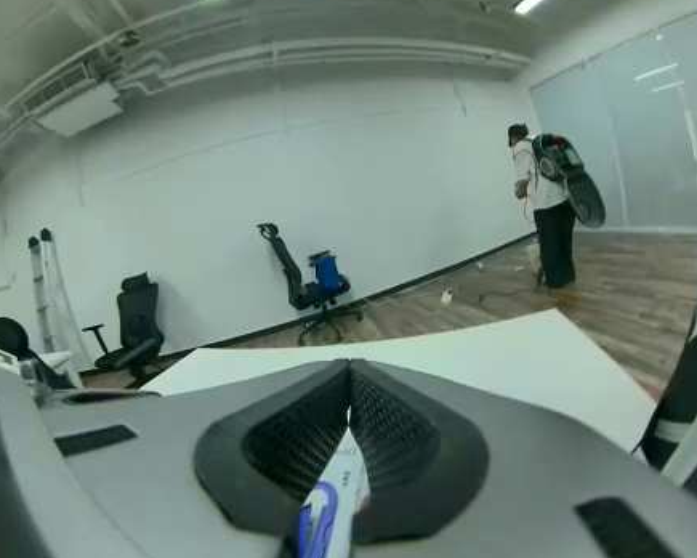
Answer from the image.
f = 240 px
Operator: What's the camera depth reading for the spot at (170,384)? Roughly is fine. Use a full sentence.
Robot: The estimated depth of the spot at (170,384) from the camera is 0.5 m.
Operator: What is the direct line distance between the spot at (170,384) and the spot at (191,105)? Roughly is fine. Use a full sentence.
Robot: A straight line from the spot at (170,384) to the spot at (191,105) would be 2.8 m long.
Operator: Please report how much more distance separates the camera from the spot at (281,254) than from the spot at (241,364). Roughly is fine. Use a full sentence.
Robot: The camera's distance to the spot at (281,254) is greater than its distance to the spot at (241,364) by 1.5 m.
